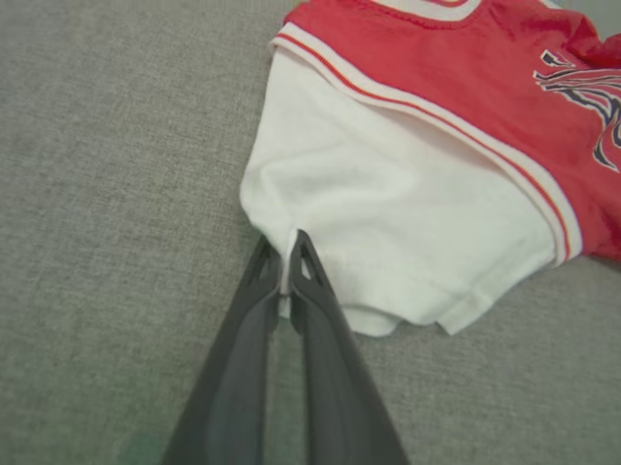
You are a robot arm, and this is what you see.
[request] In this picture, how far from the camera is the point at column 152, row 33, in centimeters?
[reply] 13 cm.
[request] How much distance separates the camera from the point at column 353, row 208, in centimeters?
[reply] 12 cm or so.
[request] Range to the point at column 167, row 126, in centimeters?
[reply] 11 cm or so.
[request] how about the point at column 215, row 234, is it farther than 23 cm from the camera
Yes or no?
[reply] No
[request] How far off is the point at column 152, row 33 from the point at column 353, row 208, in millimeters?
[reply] I get 119 mm.
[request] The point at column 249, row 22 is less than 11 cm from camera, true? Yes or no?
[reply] No
